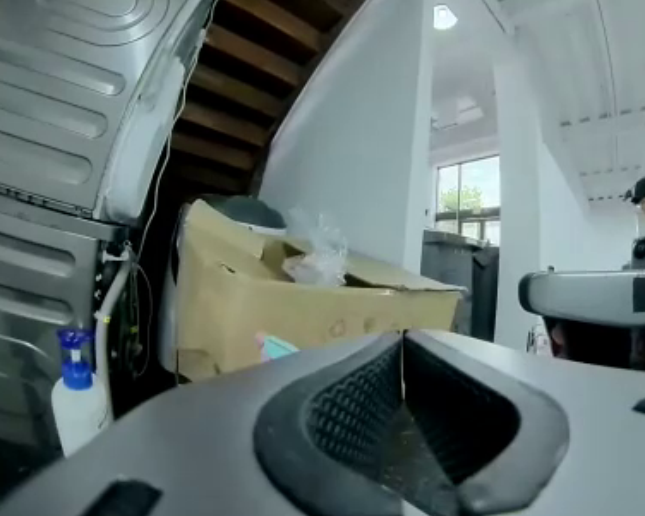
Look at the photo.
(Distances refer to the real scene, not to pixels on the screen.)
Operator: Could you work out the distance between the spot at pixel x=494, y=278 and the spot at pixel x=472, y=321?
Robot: 0.35 m
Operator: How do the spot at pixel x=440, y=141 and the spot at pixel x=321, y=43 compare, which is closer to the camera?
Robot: the spot at pixel x=321, y=43
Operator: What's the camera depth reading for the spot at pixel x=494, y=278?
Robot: 1.45 m
